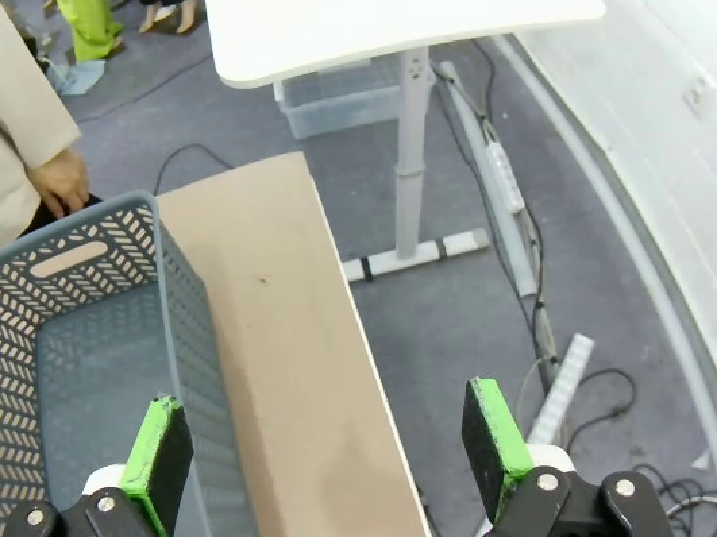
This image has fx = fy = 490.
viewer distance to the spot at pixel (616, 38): 119.7 centimeters.
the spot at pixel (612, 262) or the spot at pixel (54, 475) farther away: The spot at pixel (612, 262).
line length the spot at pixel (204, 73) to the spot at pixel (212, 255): 172.2 centimeters.
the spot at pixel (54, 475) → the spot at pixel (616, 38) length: 159.4 centimeters.
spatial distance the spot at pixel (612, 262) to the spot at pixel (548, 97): 68.5 centimeters.
